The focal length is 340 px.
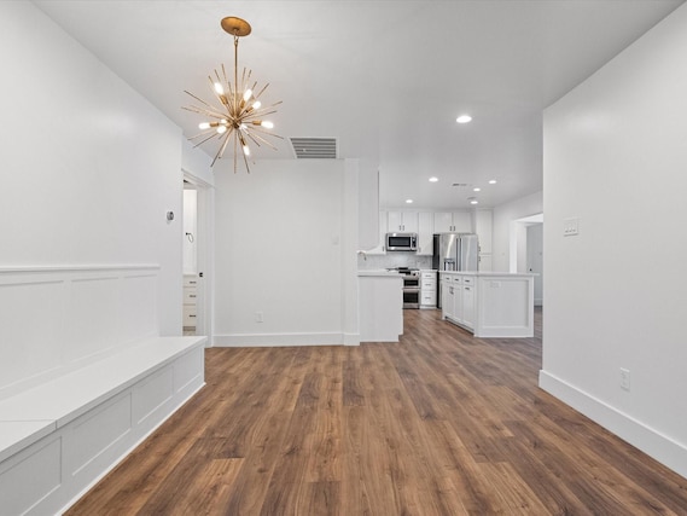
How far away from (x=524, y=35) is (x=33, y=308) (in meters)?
3.09

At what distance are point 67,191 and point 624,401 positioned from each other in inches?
141

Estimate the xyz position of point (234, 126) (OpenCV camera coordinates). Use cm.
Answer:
(-69, -85, 224)

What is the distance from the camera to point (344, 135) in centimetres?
362

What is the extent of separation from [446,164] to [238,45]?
10.8 feet

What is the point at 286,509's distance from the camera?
1477mm

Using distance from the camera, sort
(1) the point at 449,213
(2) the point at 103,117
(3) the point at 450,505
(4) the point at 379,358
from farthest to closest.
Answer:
(1) the point at 449,213 → (4) the point at 379,358 → (2) the point at 103,117 → (3) the point at 450,505

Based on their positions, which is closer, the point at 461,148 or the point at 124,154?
the point at 124,154

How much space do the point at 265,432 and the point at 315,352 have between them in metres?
1.97

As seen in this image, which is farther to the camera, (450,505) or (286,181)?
(286,181)

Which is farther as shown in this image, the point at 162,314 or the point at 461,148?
the point at 461,148

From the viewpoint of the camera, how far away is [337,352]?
4122 millimetres

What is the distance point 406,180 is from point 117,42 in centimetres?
426

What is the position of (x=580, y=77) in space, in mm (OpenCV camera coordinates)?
(1687, -1280, 2362)

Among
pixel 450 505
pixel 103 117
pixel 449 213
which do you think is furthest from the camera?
pixel 449 213

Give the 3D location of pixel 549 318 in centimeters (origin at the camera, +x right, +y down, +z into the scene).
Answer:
(172, 50, 277)

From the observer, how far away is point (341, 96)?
9.01 feet

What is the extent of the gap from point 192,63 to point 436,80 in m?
1.69

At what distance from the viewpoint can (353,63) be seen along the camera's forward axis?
2.29 metres

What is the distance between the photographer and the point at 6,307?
5.65ft

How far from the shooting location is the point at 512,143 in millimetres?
3759

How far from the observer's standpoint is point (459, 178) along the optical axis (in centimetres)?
541

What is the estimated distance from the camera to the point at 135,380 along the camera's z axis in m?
2.00
